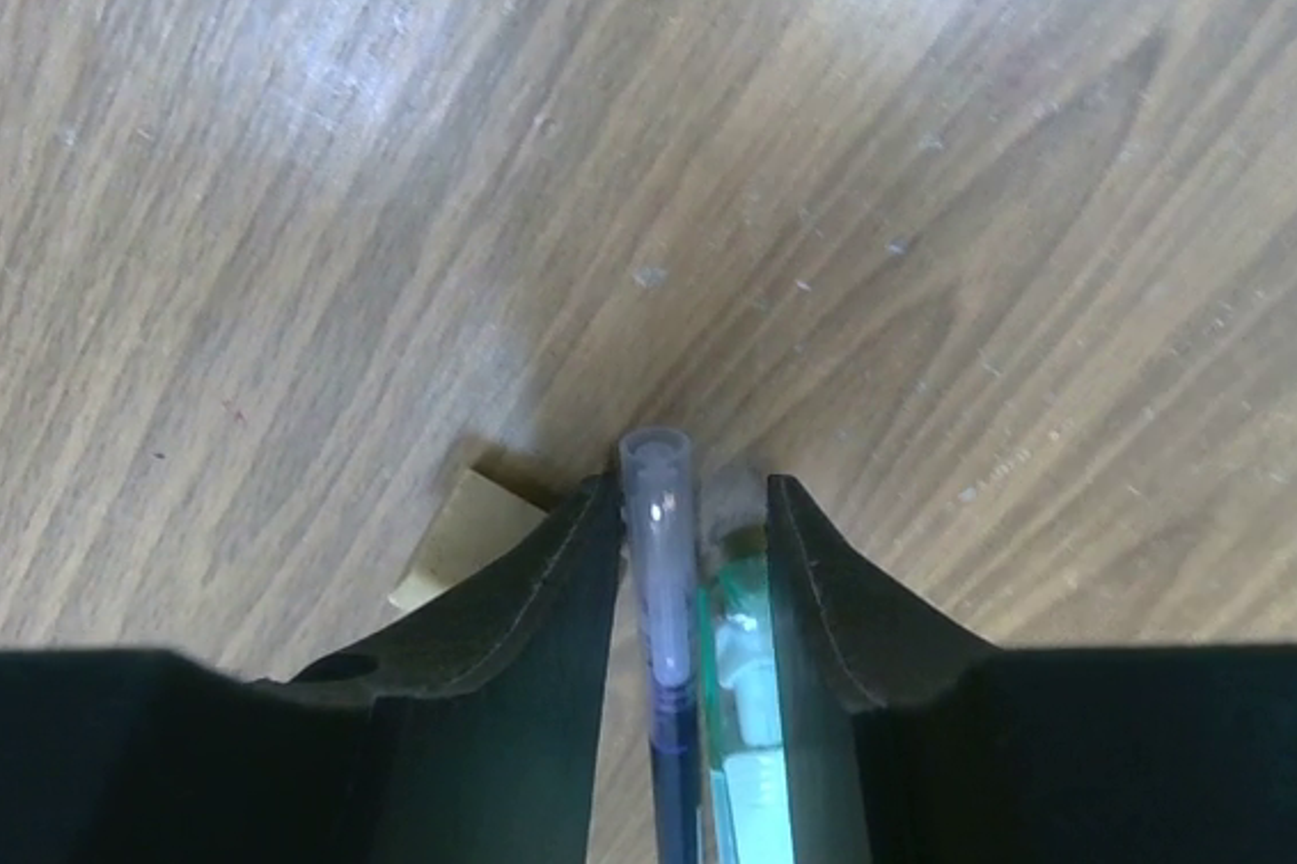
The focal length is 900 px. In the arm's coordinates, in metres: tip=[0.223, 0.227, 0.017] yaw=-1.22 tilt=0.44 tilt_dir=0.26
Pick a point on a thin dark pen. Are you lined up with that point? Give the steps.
Thin dark pen: pixel (665, 603)
Spot straight below the gripper: (689, 497)
Offset right in the picture ≈ -0.005 m
Offset up in the picture ≈ -0.019 m
Picture right, in the arm's axes = (cos(yaw), sin(yaw)) = (cos(-1.22), sin(-1.22)) = (0.344, -0.939)
Picture up, in the arm's axes = (-sin(yaw), cos(yaw)) = (0.939, 0.344)
Move = offset right × picture right + offset up × picture up = -0.005 × (0.344, -0.939) + (-0.019) × (0.939, 0.344) = (-0.020, -0.002) m
Goal = tip + move = (0.223, 0.227) + (-0.020, -0.002) = (0.203, 0.225) m
Distance to move = √((-0.020)² + (-0.002)²) = 0.02010 m
Lined up (within 0.02 m)? 0.02010 ≥ 0.02, so no
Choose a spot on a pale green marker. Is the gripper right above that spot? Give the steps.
Pale green marker: pixel (745, 723)
Spot straight below the gripper: (689, 497)
Offset right in the picture ≈ 0.009 m
Offset up in the picture ≈ -0.044 m
Picture right, in the arm's axes = (cos(yaw), sin(yaw)) = (cos(-1.22), sin(-1.22)) = (0.344, -0.939)
Picture up, in the arm's axes = (-sin(yaw), cos(yaw)) = (0.939, 0.344)
Move = offset right × picture right + offset up × picture up = 0.009 × (0.344, -0.939) + (-0.044) × (0.939, 0.344) = (-0.038, -0.024) m
Goal = tip + move = (0.223, 0.227) + (-0.038, -0.024) = (0.185, 0.203) m
Distance to move = √((-0.038)² + (-0.024)²) = 0.045 m
Lined up (within 0.02 m)? 0.045 ≥ 0.02, so no
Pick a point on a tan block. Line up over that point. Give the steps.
Tan block: pixel (464, 532)
Spot straight below the gripper: (689, 497)
Offset right in the picture ≈ -0.037 m
Offset up in the picture ≈ -0.005 m
Picture right, in the arm's axes = (cos(yaw), sin(yaw)) = (cos(-1.22), sin(-1.22)) = (0.344, -0.939)
Picture up, in the arm's axes = (-sin(yaw), cos(yaw)) = (0.939, 0.344)
Move = offset right × picture right + offset up × picture up = -0.037 × (0.344, -0.939) + (-0.005) × (0.939, 0.344) = (-0.017, 0.033) m
Goal = tip + move = (0.223, 0.227) + (-0.017, 0.033) = (0.206, 0.260) m
Distance to move = √((-0.017)² + 0.033²) = 0.037 m
Lined up before the move (within 0.02 m)? 0.037 ≥ 0.02, so no
